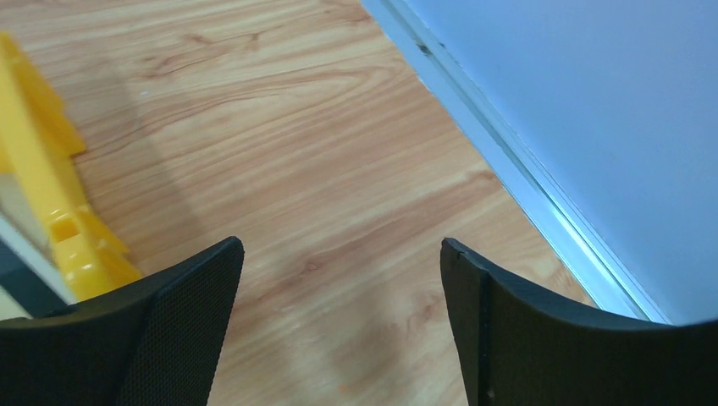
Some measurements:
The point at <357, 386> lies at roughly 18.4 cm from the camera.
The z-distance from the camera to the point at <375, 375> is 18.8 cm.
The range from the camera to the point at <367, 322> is 19.8 cm.
